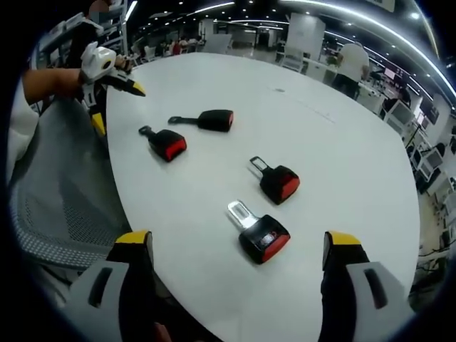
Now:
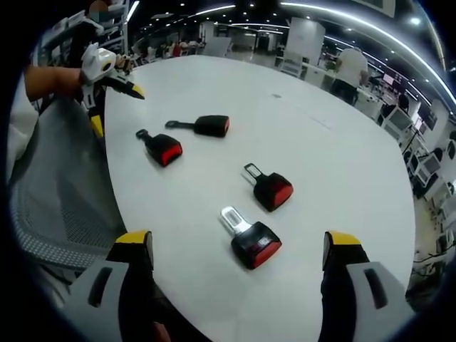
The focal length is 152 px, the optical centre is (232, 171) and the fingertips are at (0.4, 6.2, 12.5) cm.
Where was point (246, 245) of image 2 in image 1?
[254, 239]
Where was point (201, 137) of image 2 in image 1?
[205, 131]
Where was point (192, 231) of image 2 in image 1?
[198, 226]
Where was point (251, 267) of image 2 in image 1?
[260, 262]
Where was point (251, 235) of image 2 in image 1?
[259, 229]
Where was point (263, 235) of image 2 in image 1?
[272, 228]
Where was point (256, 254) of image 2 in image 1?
[264, 248]
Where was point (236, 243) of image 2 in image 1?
[244, 237]
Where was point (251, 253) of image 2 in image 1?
[260, 247]
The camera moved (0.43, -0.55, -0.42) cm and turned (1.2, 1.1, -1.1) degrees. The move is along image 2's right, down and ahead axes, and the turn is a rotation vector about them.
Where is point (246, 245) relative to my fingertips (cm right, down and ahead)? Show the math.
Match in image 1: (254, 239)
Lens distortion: small
With the camera's turn undone = (254, 239) rotated by (-1.2, -1.1, 1.1) degrees = (250, 243)
Shift in x = 250 - 246 = 4 px, too small to triangulate
Depth ≈ 16.8 cm
Right of the camera ≈ 1.6 cm
Down from the camera ≈ 9.0 cm
From the fingertips = (right, down, depth) - fingertips = (1.6, 9.0, 16.8) - (0.4, 6.2, 12.5) = (1.2, 2.8, 4.3) cm
Between the fingers? no
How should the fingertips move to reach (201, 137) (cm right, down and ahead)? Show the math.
Match in image 1: (205, 131)
Lens distortion: small
With the camera's turn undone = (205, 131) rotated by (-1.2, -1.1, 1.1) degrees = (203, 134)
Shift in y = 134 - 137 = -3 px, too small to triangulate
Depth ≈ 34.2 cm
Right of the camera ≈ -7.2 cm
Down from the camera ≈ -7.9 cm
From the fingertips = (right, down, depth) - fingertips = (-7.2, -7.9, 34.2) - (0.4, 6.2, 12.5) = (-7.6, -14.1, 21.7) cm
Between the fingers? no
